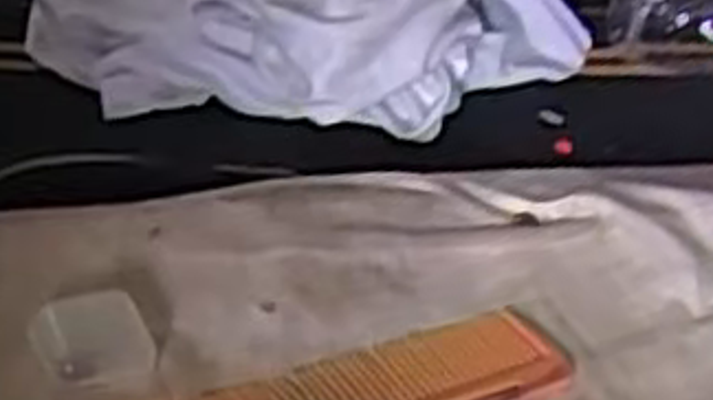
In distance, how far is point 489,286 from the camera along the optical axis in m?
0.521

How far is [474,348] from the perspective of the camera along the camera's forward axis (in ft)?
1.618

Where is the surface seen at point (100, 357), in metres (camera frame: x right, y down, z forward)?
(-0.079, 0.048, 0.452)

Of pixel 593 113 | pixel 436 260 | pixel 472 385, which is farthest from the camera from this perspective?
pixel 593 113

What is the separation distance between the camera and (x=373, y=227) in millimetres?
530

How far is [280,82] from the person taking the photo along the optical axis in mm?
631

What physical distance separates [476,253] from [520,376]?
6.4 centimetres

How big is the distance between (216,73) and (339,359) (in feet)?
0.639

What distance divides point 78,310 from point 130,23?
0.220 meters

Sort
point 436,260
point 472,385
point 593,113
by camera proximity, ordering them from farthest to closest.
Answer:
point 593,113
point 436,260
point 472,385

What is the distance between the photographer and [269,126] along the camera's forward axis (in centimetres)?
62.9

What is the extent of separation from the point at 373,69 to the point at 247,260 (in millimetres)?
132

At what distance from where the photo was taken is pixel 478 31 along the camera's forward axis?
0.661 m

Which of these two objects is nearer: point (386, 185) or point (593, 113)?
point (386, 185)

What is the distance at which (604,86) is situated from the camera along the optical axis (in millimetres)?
708

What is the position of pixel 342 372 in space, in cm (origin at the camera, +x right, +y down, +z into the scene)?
(-0.5, 5.6, 47.8)

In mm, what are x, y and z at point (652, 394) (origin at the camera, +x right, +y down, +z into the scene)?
(97, 64, 491)

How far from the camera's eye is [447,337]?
0.500m

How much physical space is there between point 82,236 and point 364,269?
0.098 meters

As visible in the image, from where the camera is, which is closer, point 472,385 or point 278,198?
point 472,385

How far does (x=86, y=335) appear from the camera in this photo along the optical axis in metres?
0.457

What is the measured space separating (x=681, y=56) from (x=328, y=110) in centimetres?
19.7
